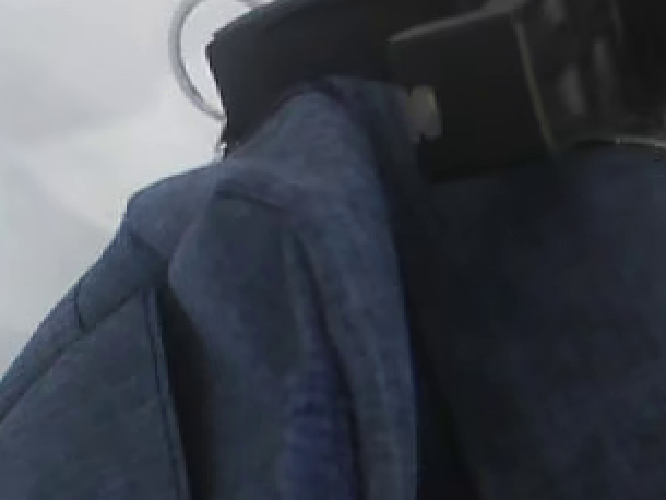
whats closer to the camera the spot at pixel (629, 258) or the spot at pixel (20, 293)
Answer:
The spot at pixel (629, 258)
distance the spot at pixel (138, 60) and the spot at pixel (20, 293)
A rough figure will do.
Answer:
3 in
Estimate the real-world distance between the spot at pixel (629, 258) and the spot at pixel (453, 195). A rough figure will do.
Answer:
1 in
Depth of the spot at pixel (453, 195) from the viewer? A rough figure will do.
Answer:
5 in
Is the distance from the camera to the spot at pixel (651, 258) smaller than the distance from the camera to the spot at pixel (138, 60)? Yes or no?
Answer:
Yes
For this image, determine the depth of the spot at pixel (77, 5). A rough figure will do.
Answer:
13 in
